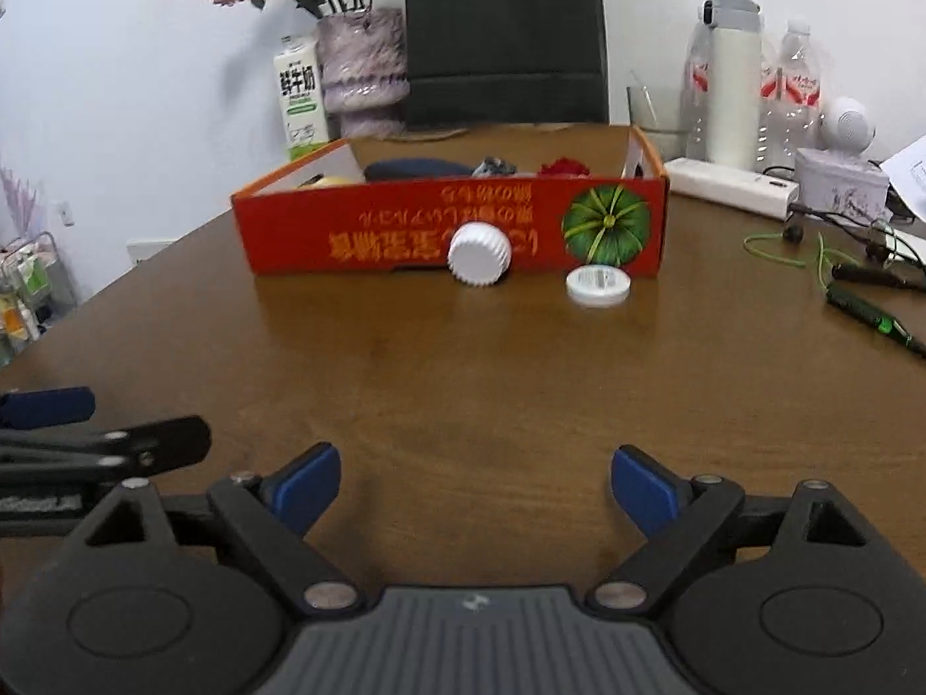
Pushing the white thermos rightward: does that bring it nearer the image centre?
=> no
Would turning the camera to the left make the white thermos drift toward the edge of the frame?
=> yes
Suppose the white thermos and the flat white round lid were aligned directly in front of the lens, one behind the other. Which would hide the other, the flat white round lid or the white thermos?
=> the flat white round lid
Which direction should the flat white round lid be pushed, toward the camera or away from the camera, so it ends up the same distance from the lens as the white thermos?
=> away from the camera
